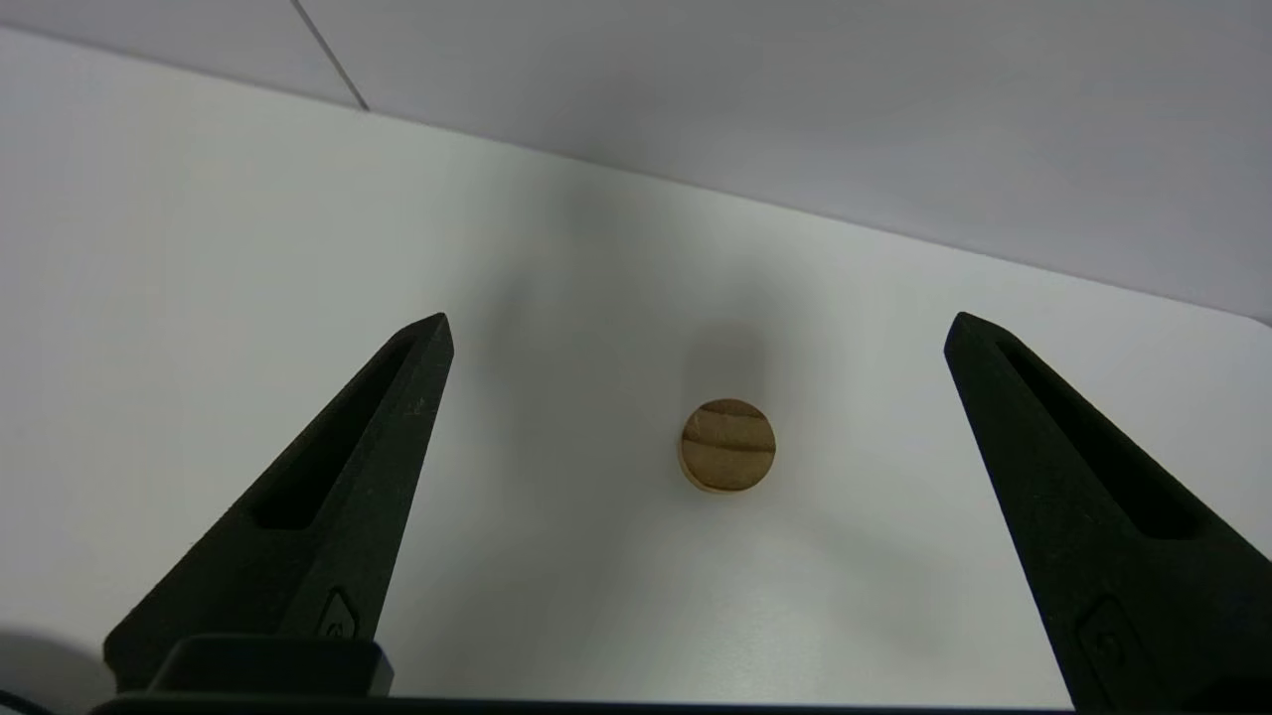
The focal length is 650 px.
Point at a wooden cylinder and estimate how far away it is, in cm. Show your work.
Pixel: (726, 446)
Opposite edges: (679, 445), (776, 445)
Apparent size = 776 - 679 = 97 px
True size ≈ 3.5 cm
Distance from the camera = focal length × true size / apparent size = 650 × 3.5 / 97 = 23.5 cm
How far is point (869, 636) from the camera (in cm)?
23.0
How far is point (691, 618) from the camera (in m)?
0.229
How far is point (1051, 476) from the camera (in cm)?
9.2
